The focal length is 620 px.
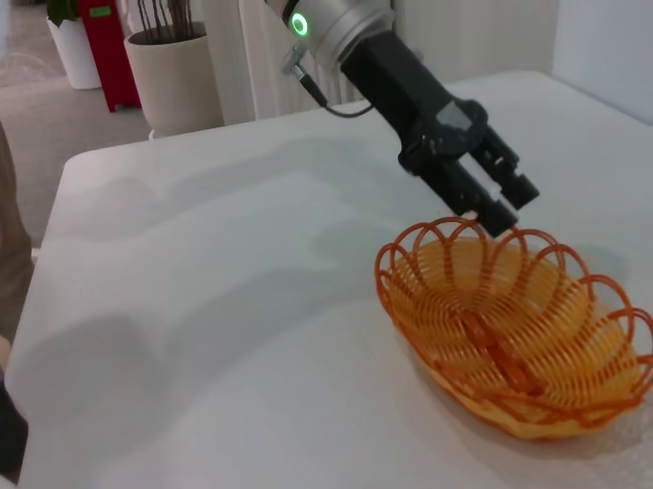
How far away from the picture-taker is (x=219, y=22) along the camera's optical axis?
5.329 feet

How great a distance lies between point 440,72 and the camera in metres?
1.477

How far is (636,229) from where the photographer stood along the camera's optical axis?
46.4 cm

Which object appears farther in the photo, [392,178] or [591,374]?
[392,178]

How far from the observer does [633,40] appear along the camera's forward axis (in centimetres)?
62.5

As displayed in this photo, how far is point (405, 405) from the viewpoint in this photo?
0.339 metres

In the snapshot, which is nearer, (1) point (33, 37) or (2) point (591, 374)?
(2) point (591, 374)

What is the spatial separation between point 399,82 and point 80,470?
0.896ft

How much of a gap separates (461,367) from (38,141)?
252.4cm

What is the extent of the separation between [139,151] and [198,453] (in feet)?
1.501

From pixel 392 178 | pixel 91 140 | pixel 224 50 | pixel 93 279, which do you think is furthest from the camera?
pixel 91 140

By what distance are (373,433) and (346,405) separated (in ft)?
0.081

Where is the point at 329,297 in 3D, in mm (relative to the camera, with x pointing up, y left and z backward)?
(-37, 3, -431)

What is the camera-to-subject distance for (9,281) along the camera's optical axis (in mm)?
1266

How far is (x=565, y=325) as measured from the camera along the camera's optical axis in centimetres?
36.3

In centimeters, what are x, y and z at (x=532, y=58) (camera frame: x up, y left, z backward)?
(32.3, -34.3, -107.4)

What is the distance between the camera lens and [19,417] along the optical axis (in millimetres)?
367

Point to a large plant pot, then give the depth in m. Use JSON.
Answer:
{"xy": [173, 71], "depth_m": 1.948}
